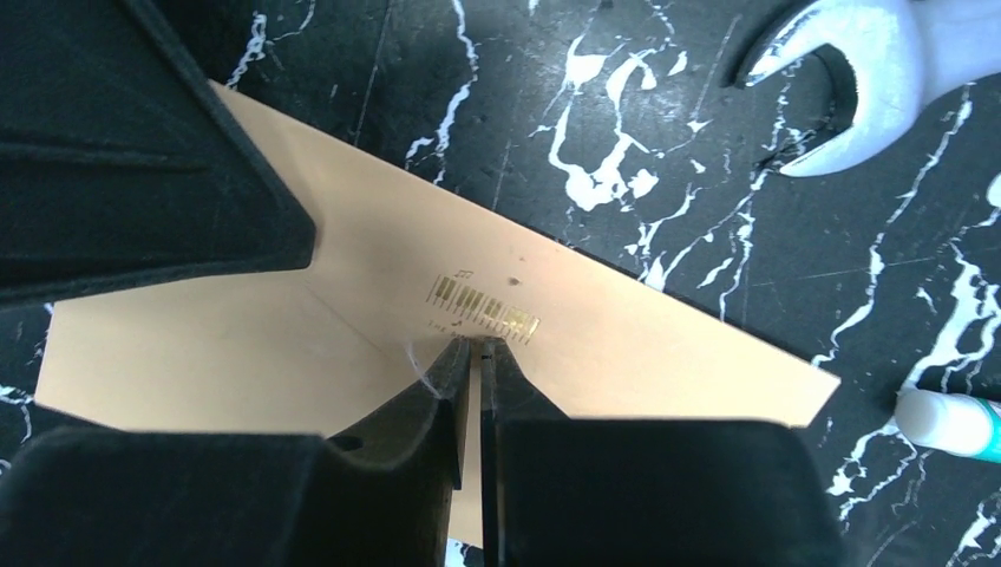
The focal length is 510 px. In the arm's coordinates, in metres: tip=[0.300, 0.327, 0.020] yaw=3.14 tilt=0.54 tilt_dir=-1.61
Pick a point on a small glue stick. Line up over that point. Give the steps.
Small glue stick: pixel (950, 422)
Spot straight below the gripper: (474, 343)
Offset right in the image ≈ 0.145 m
Offset up in the image ≈ -0.024 m
Image right, in the arm's axes = (cos(yaw), sin(yaw)) = (cos(3.14), sin(3.14)) = (-1.000, 0.002)
Image up, in the arm's axes = (-sin(yaw), cos(yaw)) = (-0.002, -1.000)
Move = offset right × image right + offset up × image up = 0.145 × (-1.000, 0.002) + (-0.024) × (-0.002, -1.000) = (-0.145, 0.024) m
Goal = tip + move = (0.300, 0.327) + (-0.145, 0.024) = (0.155, 0.351) m
Distance to move = √((-0.145)² + 0.024²) = 0.147 m
Lined up before moving (within 0.02 m)? 0.147 ≥ 0.02, so no
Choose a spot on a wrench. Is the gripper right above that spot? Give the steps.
Wrench: pixel (918, 46)
Spot straight below the gripper: (474, 343)
Offset right in the image ≈ 0.108 m
Offset up in the image ≈ 0.080 m
Image right, in the arm's axes = (cos(yaw), sin(yaw)) = (cos(3.14), sin(3.14)) = (-1.000, 0.002)
Image up, in the arm's axes = (-sin(yaw), cos(yaw)) = (-0.002, -1.000)
Move = offset right × image right + offset up × image up = 0.108 × (-1.000, 0.002) + 0.080 × (-0.002, -1.000) = (-0.108, -0.080) m
Goal = tip + move = (0.300, 0.327) + (-0.108, -0.080) = (0.192, 0.247) m
Distance to move = √((-0.108)² + (-0.080)²) = 0.134 m
Lined up (within 0.02 m)? 0.134 ≥ 0.02, so no
